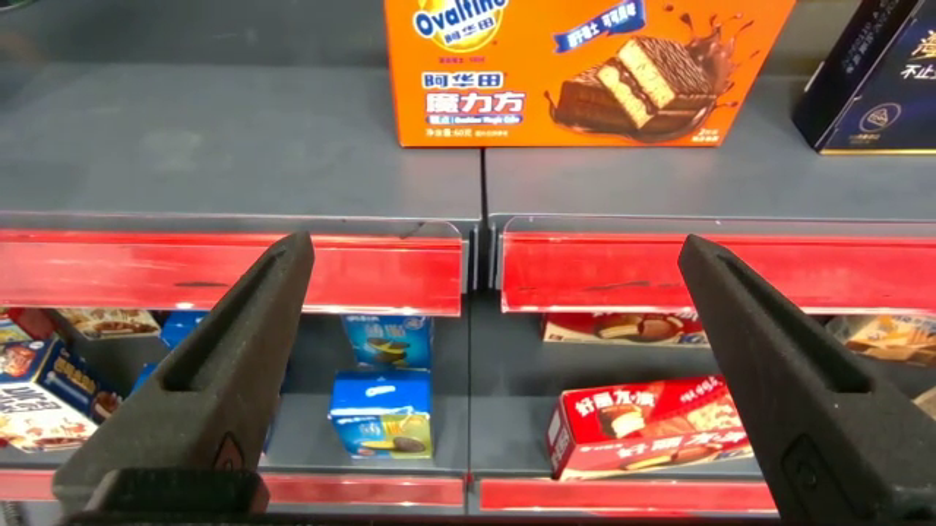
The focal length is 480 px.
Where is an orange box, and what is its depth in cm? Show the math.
Location: (524, 72)
Edges: (392, 73), (756, 73)
Size in pixels = 756 - 392 = 364 px
Physical size ≈ 17.9 cm
Depth = focal length · physical size / size in pixels = 480 · 17.9 / 364 = 23.6 cm
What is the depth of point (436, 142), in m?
0.262
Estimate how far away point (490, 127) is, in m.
0.257
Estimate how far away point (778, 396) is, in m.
0.086
